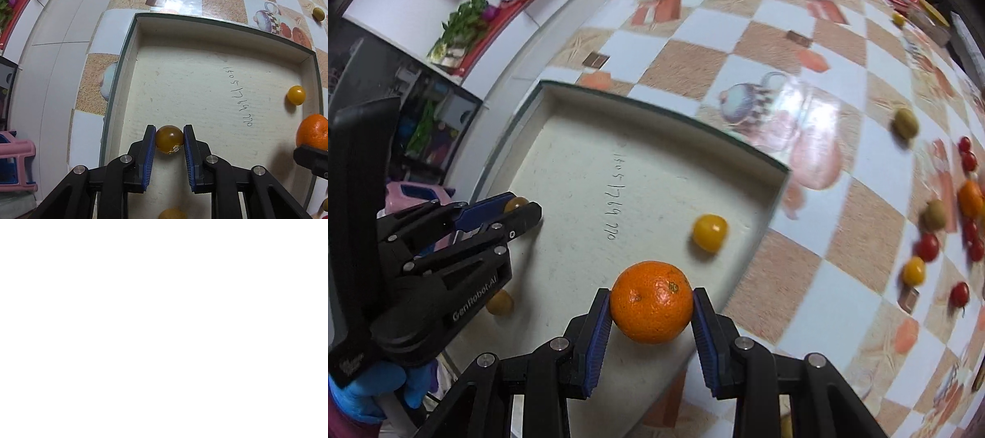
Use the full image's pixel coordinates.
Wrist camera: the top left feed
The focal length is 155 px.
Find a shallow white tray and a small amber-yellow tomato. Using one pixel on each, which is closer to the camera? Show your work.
Shallow white tray: pixel (219, 28), depth ≈ 13.6 cm
Small amber-yellow tomato: pixel (169, 139), depth ≈ 11.2 cm
Compare the depths: 11.2 < 13.6
Closer to the camera: small amber-yellow tomato
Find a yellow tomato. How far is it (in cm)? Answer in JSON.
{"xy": [296, 95], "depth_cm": 12.4}
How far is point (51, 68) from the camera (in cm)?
81.2
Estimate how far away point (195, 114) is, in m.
0.141
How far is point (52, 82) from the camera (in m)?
0.787
